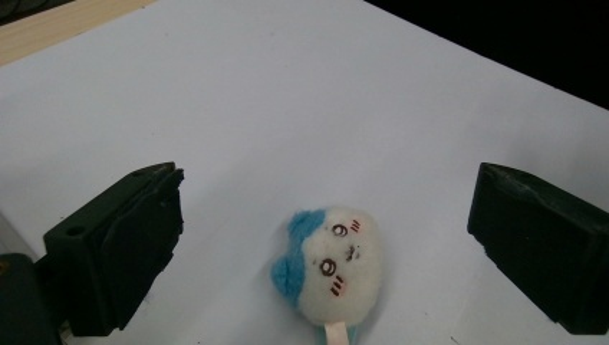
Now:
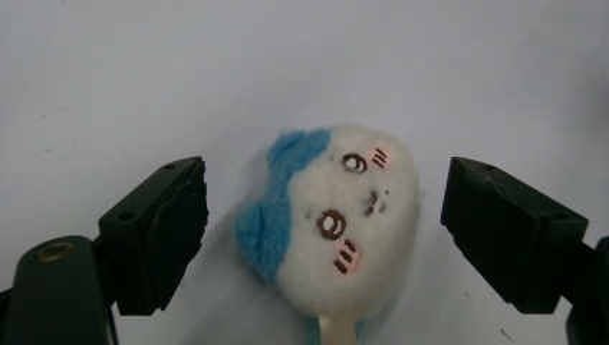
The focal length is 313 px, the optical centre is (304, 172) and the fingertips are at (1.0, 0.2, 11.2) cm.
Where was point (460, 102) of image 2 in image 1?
[416, 181]
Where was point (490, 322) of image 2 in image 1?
[444, 332]
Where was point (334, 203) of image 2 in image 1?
[329, 255]
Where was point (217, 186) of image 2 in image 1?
[255, 249]
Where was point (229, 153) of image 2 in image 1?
[261, 228]
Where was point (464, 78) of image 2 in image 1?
[419, 163]
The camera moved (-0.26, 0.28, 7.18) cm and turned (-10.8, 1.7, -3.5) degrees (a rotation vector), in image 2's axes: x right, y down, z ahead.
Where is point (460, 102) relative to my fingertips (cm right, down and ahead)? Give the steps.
Same point in image 1: (416, 181)
Lens distortion: small
With the camera's turn undone = (416, 181) rotated by (10.8, -1.7, 3.5) degrees = (408, 128)
Disparity in x = 408 - 460 = -52 px
Pixels from centre = 408 - 304 = 104 px
Depth = (focal length × move right - pixels from centre × move ahead) / disparity = (313 × (-0.26) - 104 × 7.18) / (-52) = (-81.38 - 746.72) / (-52) = -828.1 / (-52) = 15.9 cm
Right of the camera = (x - centre x) × depth / focal length = (460 - 304) × 15.9 / 313 = 7.9 cm
Down from the camera = (y - centre y) × depth / focal length = (102 - 172) × 15.9 / 313 = -3.6 cm
From the fingertips = (right, down, depth) - fingertips = (7.9, -3.6, 15.9) - (1.0, 0.2, 11.2) = (6.9, -3.8, 4.7) cm
Between the fingers? no
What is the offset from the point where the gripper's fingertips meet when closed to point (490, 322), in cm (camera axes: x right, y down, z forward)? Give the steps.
Same point in image 1: (444, 332)
Lens distortion: small
With the camera's turn undone = (444, 332) rotated by (10.8, -1.7, 3.5) degrees = (416, 269)
Disparity in x = 416 - 490 = -74 px
Pixels from centre = 416 - 304 = 112 px
Depth = (focal length × move right - pixels from centre × move ahead) / disparity = (313 × (-0.26) - 112 × 7.18) / (-74) = (-81.38 - 804.16) / (-74) = -885.54 / (-74) = 12.0 cm
Right of the camera = (x - centre x) × depth / focal length = (490 - 304) × 12.0 / 313 = 7.1 cm
Down from the camera = (y - centre y) × depth / focal length = (322 - 172) × 12.0 / 313 = 5.8 cm
From the fingertips = (right, down, depth) - fingertips = (7.1, 5.8, 12.0) - (1.0, 0.2, 11.2) = (6.1, 5.6, 0.8) cm
Between the fingers? no
